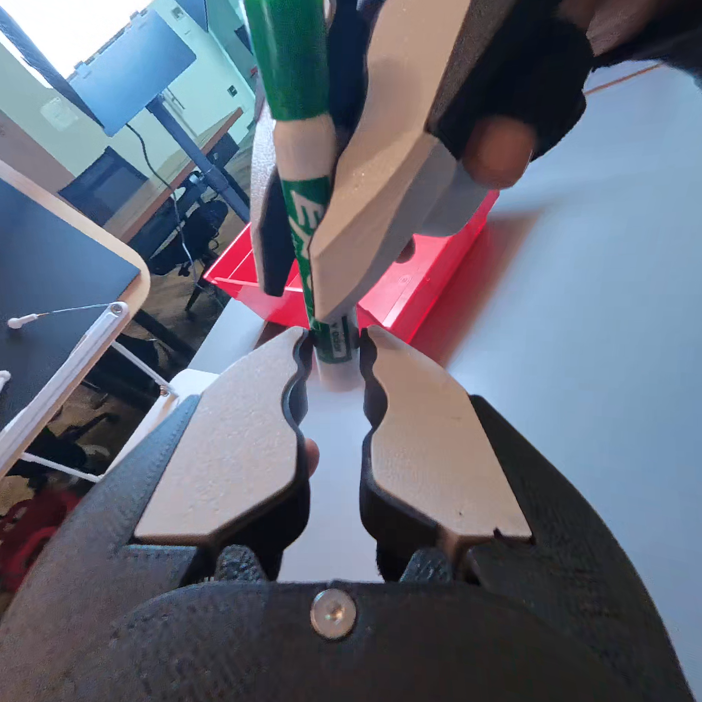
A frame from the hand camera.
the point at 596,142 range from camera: 40cm
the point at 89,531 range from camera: 6cm
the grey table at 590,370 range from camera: 27cm
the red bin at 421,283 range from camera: 33cm
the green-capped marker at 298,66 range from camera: 8cm
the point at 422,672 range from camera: 4cm
